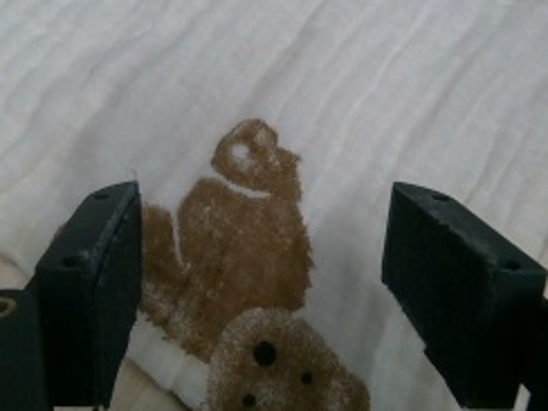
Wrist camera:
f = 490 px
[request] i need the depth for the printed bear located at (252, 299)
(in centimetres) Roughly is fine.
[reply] 11 cm
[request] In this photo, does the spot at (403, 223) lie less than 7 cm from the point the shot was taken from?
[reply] no
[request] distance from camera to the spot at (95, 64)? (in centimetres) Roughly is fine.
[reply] 13 cm
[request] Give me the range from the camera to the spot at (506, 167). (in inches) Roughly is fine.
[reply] 5 in
